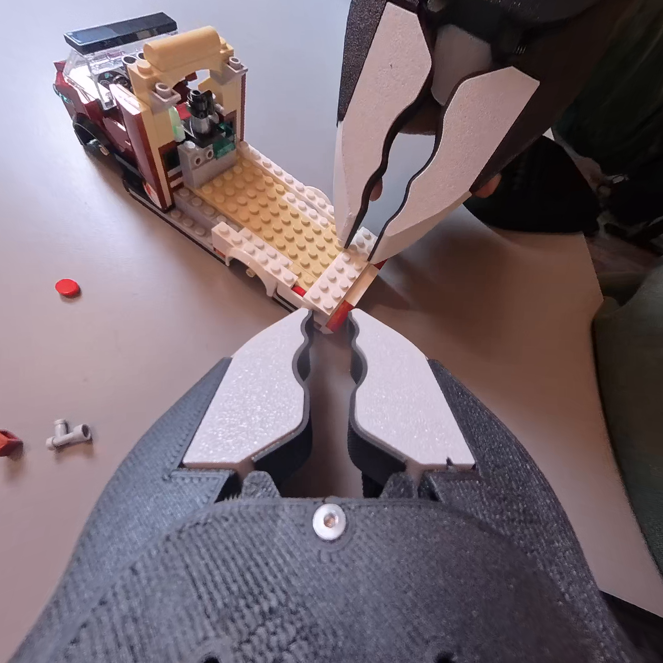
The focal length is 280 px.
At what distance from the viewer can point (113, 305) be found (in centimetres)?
13.3

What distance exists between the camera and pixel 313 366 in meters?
0.151

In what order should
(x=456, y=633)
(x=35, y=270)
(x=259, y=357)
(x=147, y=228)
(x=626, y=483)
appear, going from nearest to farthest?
(x=456, y=633) < (x=259, y=357) < (x=35, y=270) < (x=147, y=228) < (x=626, y=483)

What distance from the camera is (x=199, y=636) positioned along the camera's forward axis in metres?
0.038

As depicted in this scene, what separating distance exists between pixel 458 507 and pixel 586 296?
0.964 feet

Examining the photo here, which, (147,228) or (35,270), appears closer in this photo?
(35,270)

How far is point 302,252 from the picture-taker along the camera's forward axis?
153 millimetres

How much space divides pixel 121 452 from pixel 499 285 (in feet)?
0.857

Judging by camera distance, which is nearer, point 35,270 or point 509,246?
point 35,270

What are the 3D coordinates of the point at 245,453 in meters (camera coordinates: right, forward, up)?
(-0.020, 0.065, -0.029)

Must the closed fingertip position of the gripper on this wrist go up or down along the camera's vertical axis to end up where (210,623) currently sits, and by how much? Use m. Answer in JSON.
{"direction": "down", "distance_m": 0.050}

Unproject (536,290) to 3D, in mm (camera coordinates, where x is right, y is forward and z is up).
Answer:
(172, 234, 34)

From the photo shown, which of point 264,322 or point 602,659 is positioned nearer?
point 602,659

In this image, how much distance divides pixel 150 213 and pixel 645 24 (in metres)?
0.329

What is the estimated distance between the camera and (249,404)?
0.255 feet

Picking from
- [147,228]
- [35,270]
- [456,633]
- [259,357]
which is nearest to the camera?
[456,633]

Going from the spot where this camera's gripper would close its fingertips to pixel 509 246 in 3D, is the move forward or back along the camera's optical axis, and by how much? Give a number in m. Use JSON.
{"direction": "forward", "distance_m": 0.102}

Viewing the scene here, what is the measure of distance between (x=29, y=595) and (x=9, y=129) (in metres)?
0.216

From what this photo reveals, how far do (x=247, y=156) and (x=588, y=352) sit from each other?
290mm

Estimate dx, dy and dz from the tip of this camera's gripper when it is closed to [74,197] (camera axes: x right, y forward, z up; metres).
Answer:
(-0.135, 0.002, 0.061)

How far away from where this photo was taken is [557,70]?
10.2 cm

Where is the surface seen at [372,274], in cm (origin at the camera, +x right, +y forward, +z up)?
(2.4, 16.3, 3.4)

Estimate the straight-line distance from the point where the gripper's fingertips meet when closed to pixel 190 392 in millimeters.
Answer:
80

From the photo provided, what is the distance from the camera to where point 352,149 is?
0.127 metres

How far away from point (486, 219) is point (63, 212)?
0.969ft

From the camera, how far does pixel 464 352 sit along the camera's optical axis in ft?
0.612

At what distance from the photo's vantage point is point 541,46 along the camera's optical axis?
3.95 inches
